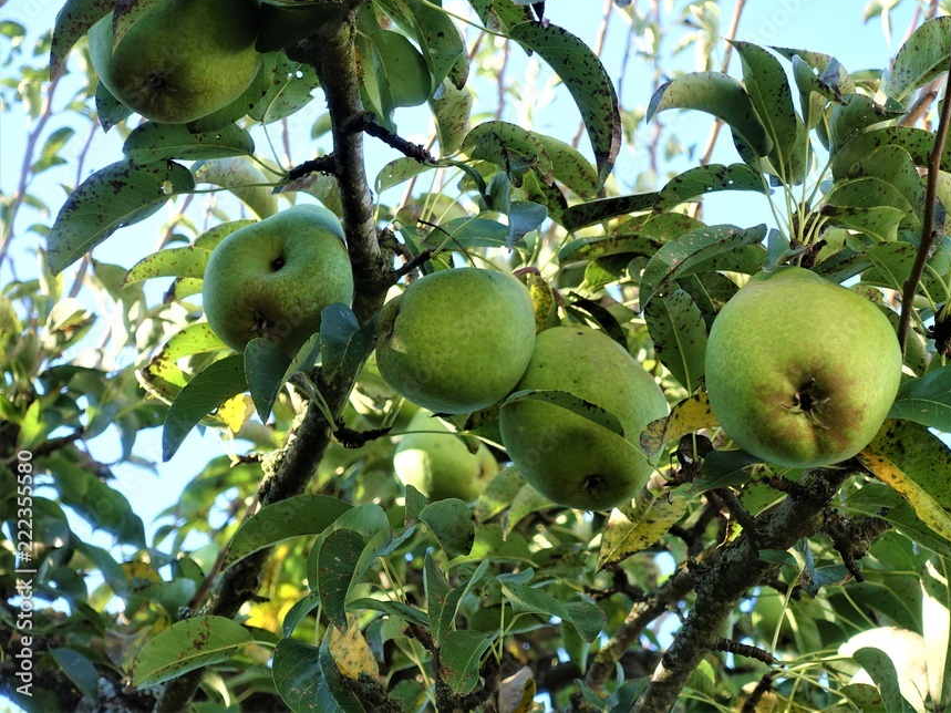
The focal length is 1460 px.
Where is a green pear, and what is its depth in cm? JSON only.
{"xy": [802, 369], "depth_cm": 52.4}
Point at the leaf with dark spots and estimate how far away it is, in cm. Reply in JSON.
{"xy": [581, 86], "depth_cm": 60.0}
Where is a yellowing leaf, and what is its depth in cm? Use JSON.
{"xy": [929, 481], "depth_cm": 55.3}
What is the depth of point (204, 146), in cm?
63.8
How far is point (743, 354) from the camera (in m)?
0.533
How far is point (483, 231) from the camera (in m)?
0.659
